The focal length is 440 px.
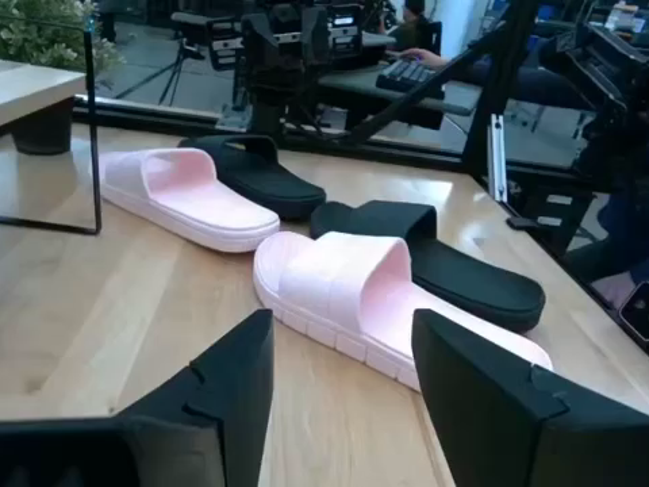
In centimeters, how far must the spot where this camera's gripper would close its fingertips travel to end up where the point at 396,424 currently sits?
19.6

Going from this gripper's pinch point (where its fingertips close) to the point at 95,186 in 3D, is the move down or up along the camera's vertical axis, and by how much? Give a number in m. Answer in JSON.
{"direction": "up", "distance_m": 0.081}

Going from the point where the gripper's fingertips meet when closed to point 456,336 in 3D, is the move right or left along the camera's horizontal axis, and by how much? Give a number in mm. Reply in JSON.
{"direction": "right", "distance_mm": 21}

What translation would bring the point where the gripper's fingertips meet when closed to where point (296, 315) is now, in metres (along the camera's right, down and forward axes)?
(-0.026, 0.035, 0.222)

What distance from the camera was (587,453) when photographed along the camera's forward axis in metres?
0.052

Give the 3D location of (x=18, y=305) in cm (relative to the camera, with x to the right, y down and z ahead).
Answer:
(-22.7, 4.6, 31.0)

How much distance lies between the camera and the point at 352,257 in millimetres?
332

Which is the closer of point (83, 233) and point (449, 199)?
point (83, 233)

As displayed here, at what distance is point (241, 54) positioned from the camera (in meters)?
0.520

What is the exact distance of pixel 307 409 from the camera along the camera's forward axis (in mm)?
273

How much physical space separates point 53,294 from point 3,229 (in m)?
0.125

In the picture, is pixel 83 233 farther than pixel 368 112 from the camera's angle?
No

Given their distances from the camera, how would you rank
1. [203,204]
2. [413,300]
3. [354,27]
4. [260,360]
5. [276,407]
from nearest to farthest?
[260,360] → [276,407] → [413,300] → [203,204] → [354,27]

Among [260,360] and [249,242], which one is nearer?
[260,360]

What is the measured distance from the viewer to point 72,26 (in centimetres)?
47.8

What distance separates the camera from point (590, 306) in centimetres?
44.8

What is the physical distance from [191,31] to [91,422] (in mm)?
549

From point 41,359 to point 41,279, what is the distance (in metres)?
0.098

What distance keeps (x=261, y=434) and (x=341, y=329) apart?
0.232m

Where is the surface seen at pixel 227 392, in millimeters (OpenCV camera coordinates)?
(-14, 22, 64)

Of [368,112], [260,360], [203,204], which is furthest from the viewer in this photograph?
[368,112]

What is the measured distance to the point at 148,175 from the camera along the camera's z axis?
44.8 cm

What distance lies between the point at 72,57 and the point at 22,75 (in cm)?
19.4

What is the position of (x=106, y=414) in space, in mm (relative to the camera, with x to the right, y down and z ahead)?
(-126, 99, 245)

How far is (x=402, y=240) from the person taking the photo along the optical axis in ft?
1.161

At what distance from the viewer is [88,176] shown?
0.516 meters

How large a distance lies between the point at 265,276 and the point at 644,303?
0.342m
